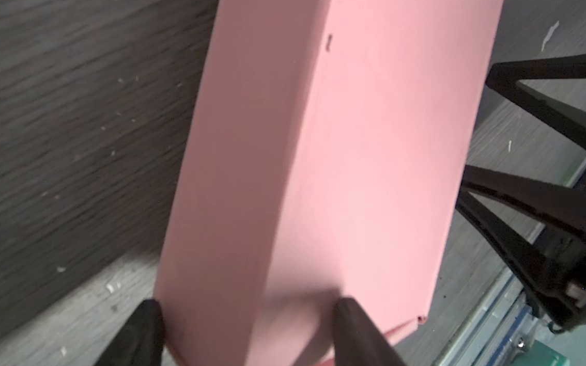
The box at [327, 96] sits 0.08 metres from the camera.
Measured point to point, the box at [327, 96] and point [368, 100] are 0.02 metres apart.
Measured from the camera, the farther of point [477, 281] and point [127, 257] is point [477, 281].
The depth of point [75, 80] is 0.09 metres.
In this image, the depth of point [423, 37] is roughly 0.11 metres.
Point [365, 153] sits 0.10 metres from the camera.
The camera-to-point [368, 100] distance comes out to 0.10 metres.
